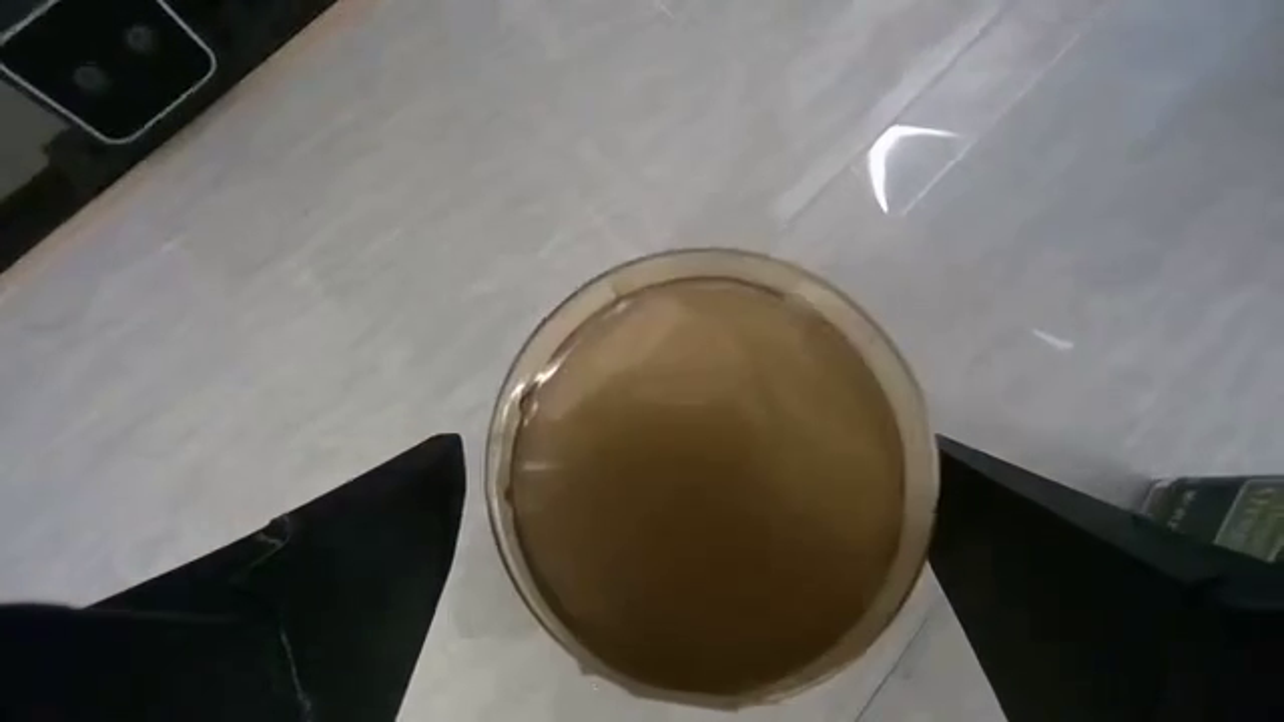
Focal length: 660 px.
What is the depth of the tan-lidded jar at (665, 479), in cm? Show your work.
Actual size ≈ 5.9 cm
Edge pixels: (488, 479), (935, 479)
Size in the image = 935 − 488 = 447 px
Distance from the camera = focal length × actual size / size in the image = 660 × 5.9 / 447 = 8.7 cm
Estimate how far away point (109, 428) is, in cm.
19.7
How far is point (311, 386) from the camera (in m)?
0.200
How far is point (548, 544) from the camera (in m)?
0.085
